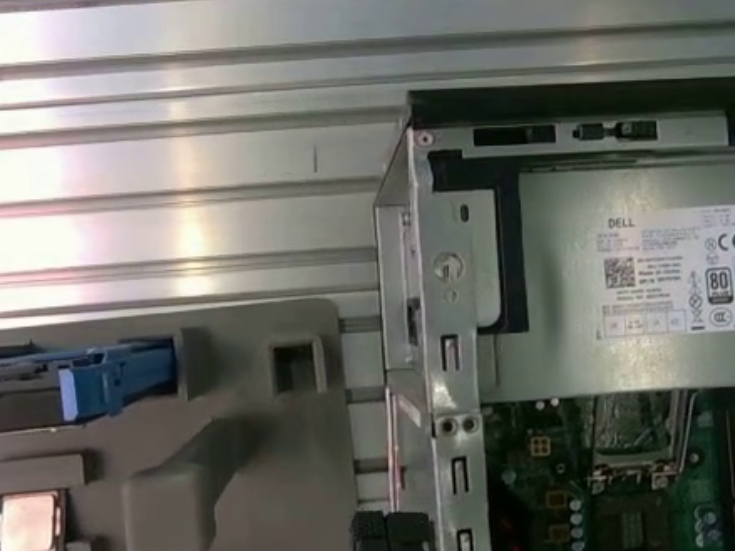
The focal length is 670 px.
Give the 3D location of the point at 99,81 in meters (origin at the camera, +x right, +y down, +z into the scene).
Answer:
(-0.155, -0.112, 0.379)

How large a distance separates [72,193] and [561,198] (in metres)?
0.278

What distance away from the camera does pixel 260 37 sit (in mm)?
385

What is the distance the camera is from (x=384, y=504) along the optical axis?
14.68 inches

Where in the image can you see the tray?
[216,464]

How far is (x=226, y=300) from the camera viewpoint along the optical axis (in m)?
0.375

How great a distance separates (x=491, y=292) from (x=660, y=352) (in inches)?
2.53

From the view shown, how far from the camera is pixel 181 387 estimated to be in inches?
12.88

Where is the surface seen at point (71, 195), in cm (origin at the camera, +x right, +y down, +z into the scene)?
(-17.0, -4.6, 37.4)

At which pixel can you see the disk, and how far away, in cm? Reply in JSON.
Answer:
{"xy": [15, 381], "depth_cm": 21.6}

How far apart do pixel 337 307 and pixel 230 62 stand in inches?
6.08

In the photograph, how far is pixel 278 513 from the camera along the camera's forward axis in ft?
1.191

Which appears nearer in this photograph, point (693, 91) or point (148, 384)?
point (693, 91)

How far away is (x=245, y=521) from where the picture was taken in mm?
361

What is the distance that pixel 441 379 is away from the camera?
20.7 cm

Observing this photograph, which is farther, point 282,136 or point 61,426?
point 282,136

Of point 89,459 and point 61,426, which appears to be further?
point 89,459

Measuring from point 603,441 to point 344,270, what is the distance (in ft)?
0.557

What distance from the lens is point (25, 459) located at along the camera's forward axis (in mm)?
348
